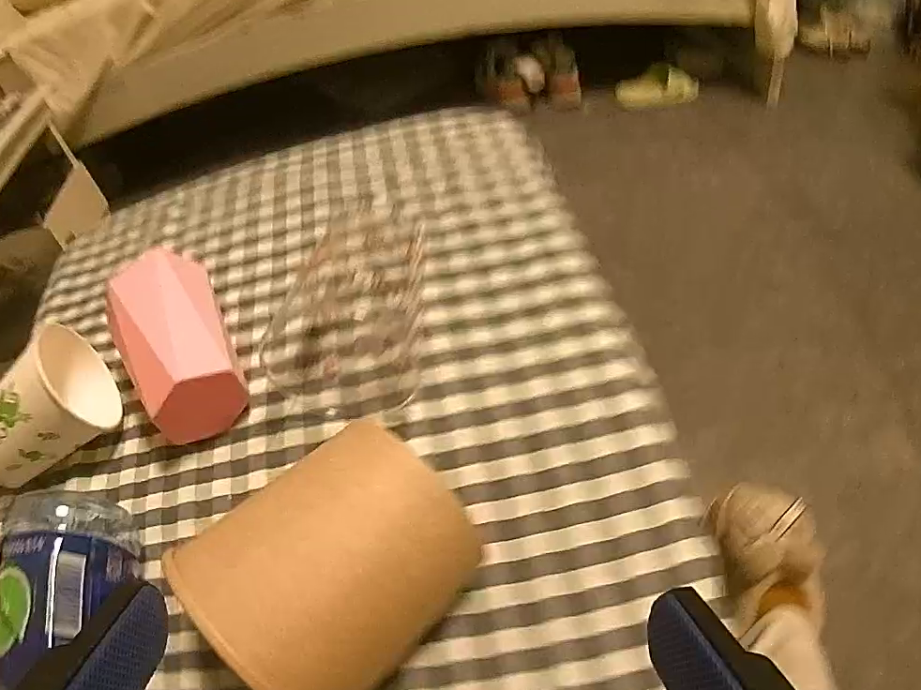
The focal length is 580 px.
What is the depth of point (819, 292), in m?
0.866
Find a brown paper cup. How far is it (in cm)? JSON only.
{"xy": [314, 587], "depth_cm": 16.7}
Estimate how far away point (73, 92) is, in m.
1.040
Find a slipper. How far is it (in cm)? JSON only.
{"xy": [663, 83], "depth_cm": 121.2}
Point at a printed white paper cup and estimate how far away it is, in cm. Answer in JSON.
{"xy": [53, 401], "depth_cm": 25.4}
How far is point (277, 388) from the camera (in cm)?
30.3
